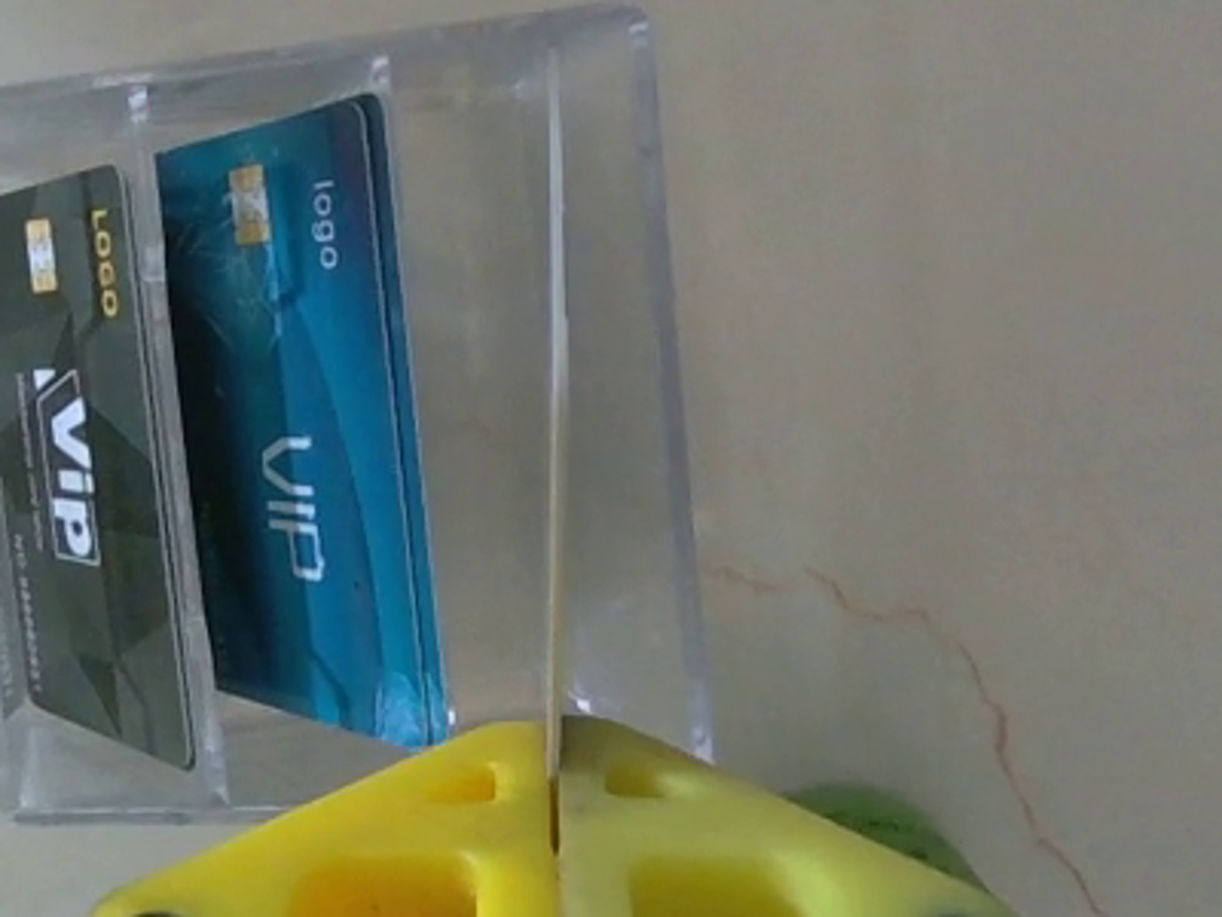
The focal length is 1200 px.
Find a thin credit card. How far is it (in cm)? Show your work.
Location: (282, 264)
Edge pixels: (267, 123), (331, 722)
Size in pixels = √((331 - 267)² + (722 - 123)²) = 602 px
Actual size ≈ 8.4 cm
Distance from the camera = focal length × actual size / size in pixels = 1200 × 8.4 / 602 = 16.7 cm
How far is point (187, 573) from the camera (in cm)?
16.7
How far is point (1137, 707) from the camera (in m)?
0.217
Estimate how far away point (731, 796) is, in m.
0.078
